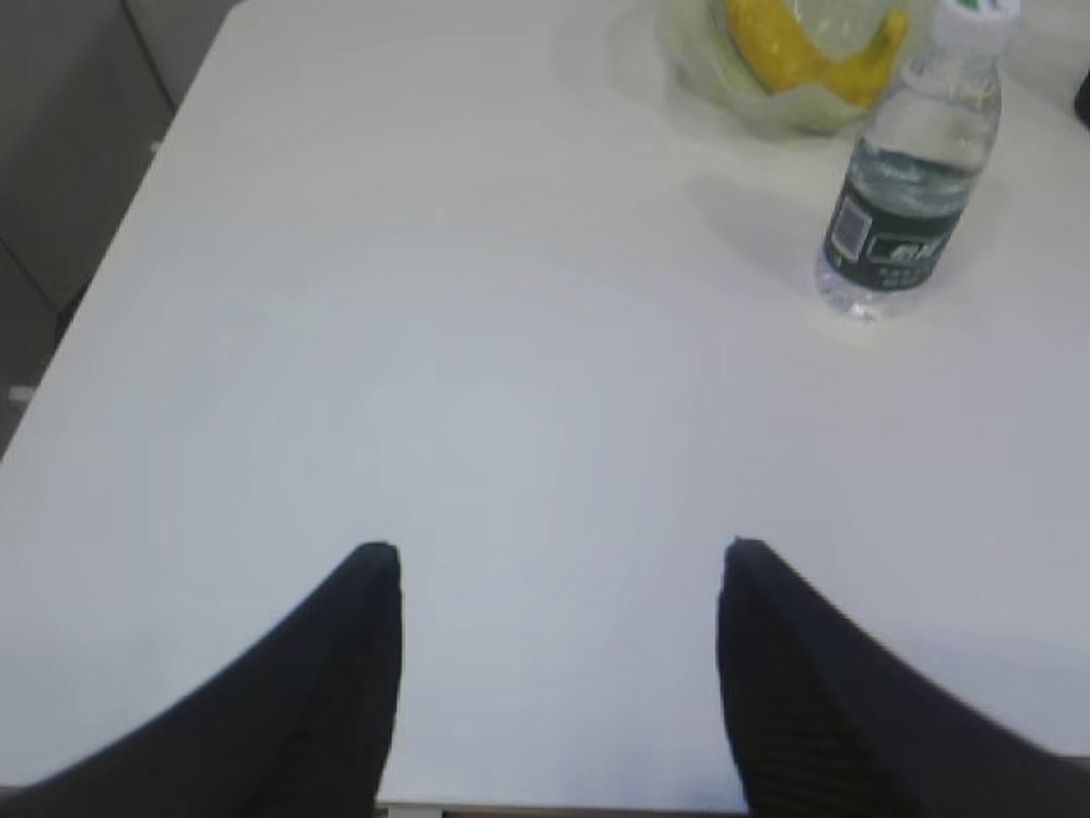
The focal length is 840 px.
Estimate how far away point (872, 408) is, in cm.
43.1
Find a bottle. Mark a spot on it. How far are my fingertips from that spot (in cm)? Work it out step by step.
Where the fingertips would meet: at (560, 602), depth ≈ 12.0 cm
Bottle: at (922, 154), depth ≈ 37.8 cm
Forward = object depth - fingertip depth = 37.8 - 12.0 = 25.8 cm
Right of the fingertips ≈ 16.7 cm
Down from the fingertips ≈ -13.3 cm
Total distance = √(forward² + right² + down²) = √(25.8² + 16.7² + (-13.3)²) = 33.5 cm
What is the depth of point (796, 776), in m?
0.089
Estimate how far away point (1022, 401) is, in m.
0.432
